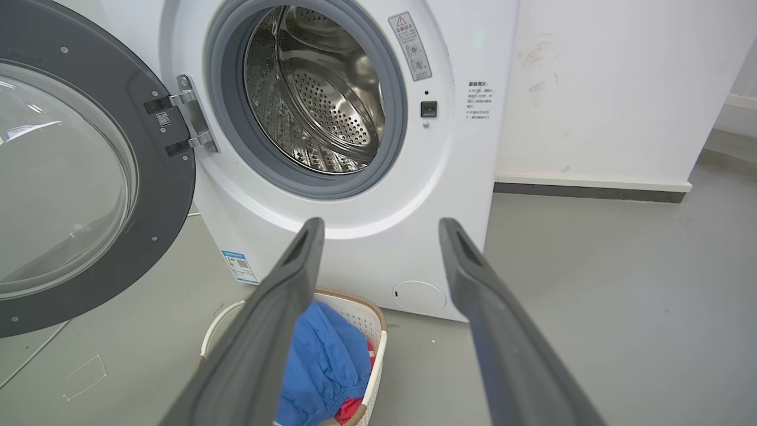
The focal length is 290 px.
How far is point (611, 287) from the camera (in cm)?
70.3
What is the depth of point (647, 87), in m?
0.782
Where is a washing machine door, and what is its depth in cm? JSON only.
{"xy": [168, 190], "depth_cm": 50.5}
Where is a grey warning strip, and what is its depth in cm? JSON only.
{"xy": [410, 46], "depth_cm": 36.9}
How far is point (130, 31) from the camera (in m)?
0.442
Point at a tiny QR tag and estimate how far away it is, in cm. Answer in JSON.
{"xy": [165, 119], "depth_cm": 47.4}
